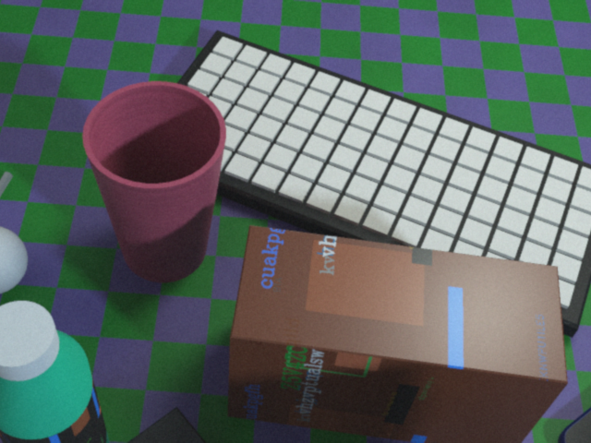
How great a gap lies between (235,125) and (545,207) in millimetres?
207

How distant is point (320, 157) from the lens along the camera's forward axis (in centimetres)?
55.7

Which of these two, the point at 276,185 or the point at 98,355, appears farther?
the point at 276,185

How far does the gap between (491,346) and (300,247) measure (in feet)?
0.335

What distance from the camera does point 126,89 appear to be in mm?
456

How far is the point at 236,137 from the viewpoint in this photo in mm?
561

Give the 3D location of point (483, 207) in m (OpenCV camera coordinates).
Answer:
(0.119, -0.009, 0.543)

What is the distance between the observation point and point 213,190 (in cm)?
45.9

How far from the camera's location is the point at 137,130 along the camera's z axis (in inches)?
18.87

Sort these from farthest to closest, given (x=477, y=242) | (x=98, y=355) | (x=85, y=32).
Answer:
(x=85, y=32)
(x=477, y=242)
(x=98, y=355)

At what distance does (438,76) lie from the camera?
634 mm

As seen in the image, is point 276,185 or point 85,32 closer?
point 276,185

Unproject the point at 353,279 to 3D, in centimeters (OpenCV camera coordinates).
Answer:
(2.8, 2.8, 41.3)

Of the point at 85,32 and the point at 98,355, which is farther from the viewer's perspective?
the point at 85,32

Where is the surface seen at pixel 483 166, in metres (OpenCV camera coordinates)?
(0.124, -0.036, 0.567)

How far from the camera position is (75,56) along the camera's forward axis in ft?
2.025

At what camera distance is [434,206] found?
54.4 cm

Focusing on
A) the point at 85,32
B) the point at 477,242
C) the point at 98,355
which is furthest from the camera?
the point at 85,32

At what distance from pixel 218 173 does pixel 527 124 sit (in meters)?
0.265

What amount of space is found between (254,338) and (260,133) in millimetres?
207

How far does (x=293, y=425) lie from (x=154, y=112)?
18.9 centimetres

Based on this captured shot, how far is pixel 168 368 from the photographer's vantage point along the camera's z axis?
479 mm

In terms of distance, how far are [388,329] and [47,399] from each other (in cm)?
15.5
